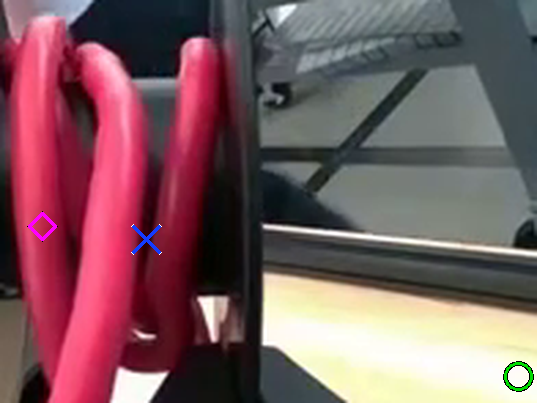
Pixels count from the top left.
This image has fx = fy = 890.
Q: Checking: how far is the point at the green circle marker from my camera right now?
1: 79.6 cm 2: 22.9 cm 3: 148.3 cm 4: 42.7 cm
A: 4: 42.7 cm
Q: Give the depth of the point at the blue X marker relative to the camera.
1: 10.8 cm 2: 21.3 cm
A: 1: 10.8 cm
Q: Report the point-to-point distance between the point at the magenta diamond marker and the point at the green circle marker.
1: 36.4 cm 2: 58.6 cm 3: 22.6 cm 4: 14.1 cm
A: 1: 36.4 cm
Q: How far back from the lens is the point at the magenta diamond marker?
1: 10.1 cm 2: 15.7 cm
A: 1: 10.1 cm
